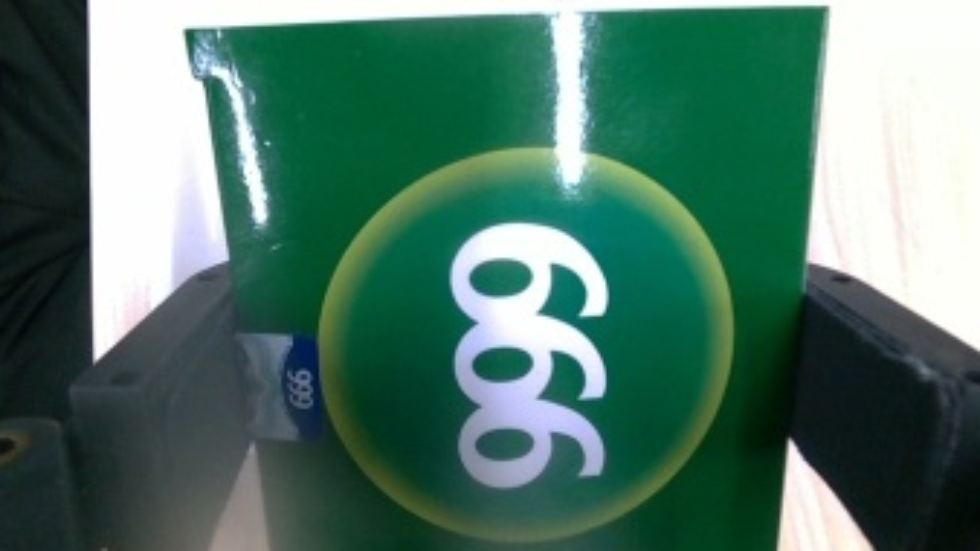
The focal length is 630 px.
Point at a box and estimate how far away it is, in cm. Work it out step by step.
Pixel: (514, 340)
Edges: (238, 306), (797, 302)
Size in the image = sqrt((797 - 238)^2 + (306 - 302)^2) = 559 px
Real size: about 7.2 cm
Depth = focal length * real size / size in the image = 630 * 7.2 / 559 = 8.1 cm
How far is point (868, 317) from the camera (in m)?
0.074
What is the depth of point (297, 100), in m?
0.075
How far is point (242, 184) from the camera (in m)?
0.078
